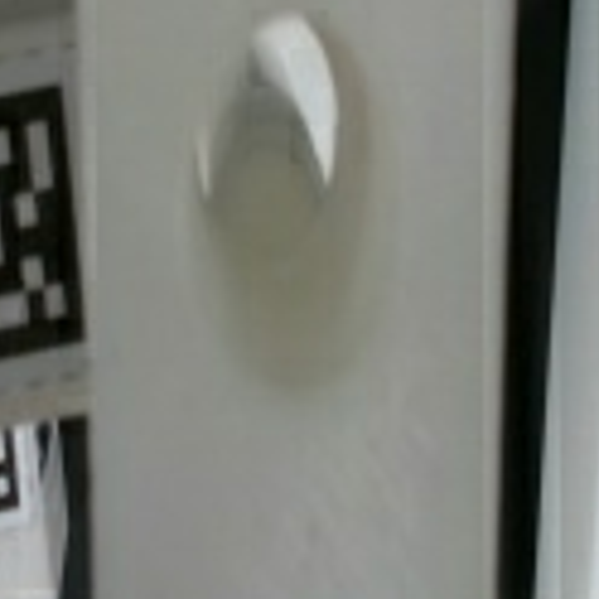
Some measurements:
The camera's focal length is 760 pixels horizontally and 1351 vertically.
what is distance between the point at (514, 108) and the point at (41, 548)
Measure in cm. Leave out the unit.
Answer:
13.7
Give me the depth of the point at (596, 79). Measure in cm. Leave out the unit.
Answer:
19.2
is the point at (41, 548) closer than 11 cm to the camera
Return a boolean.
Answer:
False
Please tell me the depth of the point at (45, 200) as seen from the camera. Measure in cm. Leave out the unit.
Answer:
10.3
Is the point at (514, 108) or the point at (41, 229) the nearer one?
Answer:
point at (41, 229)
